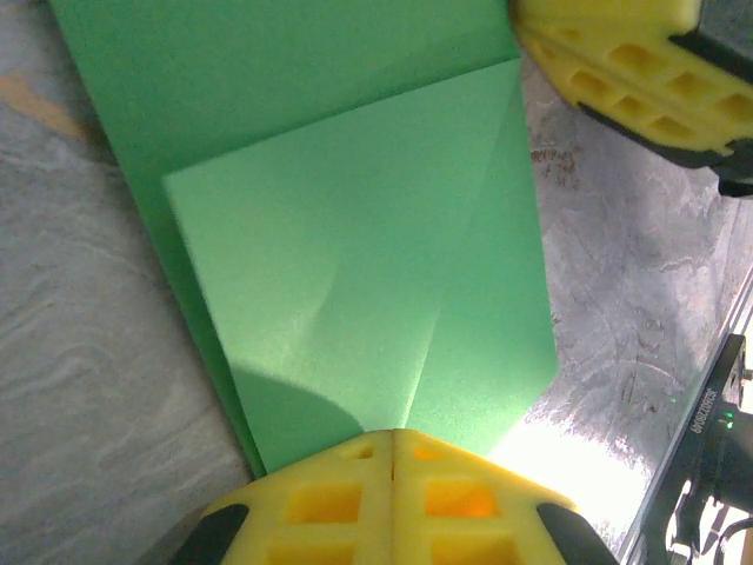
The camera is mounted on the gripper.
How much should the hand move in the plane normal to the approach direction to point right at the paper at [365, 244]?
Move 4 mm left and 42 mm up.

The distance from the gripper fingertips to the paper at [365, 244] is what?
The paper at [365, 244] is 43 mm away.

